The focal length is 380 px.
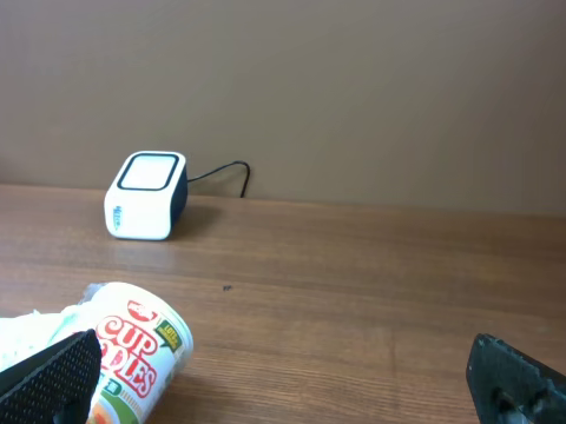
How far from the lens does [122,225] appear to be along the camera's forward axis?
50.5 cm

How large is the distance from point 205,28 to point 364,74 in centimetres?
23.4

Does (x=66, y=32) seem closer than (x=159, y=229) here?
No

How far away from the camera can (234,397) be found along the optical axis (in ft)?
0.974

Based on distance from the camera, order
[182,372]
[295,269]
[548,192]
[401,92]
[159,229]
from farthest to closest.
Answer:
[548,192]
[401,92]
[159,229]
[295,269]
[182,372]

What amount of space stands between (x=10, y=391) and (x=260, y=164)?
565 millimetres

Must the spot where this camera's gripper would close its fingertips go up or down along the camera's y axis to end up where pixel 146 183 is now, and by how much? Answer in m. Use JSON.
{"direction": "up", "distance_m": 0.074}

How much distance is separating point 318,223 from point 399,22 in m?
0.294

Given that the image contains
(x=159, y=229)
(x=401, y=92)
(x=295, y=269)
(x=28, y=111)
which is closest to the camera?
(x=295, y=269)

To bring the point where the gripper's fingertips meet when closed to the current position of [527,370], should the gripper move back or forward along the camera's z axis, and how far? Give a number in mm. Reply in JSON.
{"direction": "back", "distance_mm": 22}

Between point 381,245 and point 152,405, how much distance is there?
13.77 inches

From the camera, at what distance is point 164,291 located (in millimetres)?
415

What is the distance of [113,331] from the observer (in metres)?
0.244

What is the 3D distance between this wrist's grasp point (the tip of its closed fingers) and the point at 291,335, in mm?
277

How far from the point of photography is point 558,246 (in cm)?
51.7

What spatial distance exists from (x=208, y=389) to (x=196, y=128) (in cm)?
41.5

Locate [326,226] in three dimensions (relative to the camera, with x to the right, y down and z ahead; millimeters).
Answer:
(63, 21, 557)

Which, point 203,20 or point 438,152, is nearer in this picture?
point 203,20

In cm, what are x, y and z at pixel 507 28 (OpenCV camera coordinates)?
(29.5, -24.1, 49.6)

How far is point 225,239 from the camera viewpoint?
51.7 cm

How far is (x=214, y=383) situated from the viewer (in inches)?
12.17

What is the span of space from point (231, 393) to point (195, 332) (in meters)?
0.079

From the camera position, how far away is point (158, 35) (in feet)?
1.803

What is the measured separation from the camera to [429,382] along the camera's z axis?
0.312m

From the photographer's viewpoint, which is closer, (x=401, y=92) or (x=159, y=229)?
(x=159, y=229)

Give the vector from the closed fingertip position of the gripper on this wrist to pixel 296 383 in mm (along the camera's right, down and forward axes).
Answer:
(11, 105, 215)

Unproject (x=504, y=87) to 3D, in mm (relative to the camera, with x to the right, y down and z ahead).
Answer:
(308, -173, 527)
